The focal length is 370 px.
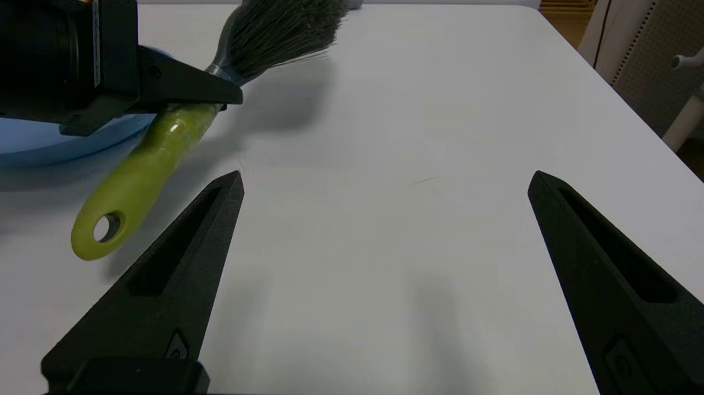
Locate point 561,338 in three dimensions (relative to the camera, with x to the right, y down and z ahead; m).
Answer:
(0.108, 0.073, 0.191)

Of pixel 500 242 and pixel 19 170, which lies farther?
pixel 19 170

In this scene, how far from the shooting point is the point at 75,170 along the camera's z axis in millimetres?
294

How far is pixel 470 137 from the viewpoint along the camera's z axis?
1.055 feet

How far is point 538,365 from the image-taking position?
0.181m

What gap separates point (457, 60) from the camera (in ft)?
1.428

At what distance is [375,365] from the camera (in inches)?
7.20

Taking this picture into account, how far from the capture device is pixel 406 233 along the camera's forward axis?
244mm

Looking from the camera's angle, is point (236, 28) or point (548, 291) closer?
point (548, 291)

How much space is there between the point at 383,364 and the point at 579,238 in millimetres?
119

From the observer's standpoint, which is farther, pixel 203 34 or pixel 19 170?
pixel 203 34

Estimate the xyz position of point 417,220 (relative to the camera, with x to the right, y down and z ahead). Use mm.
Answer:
(45, 15, 253)

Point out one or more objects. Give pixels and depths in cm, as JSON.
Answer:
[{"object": "brush", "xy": [153, 156], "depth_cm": 20.8}]

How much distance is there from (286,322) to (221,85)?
0.151 m

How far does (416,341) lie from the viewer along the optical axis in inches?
7.53

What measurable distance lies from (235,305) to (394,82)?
0.285 m

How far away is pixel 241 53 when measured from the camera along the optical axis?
0.870ft

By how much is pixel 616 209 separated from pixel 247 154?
27.8cm
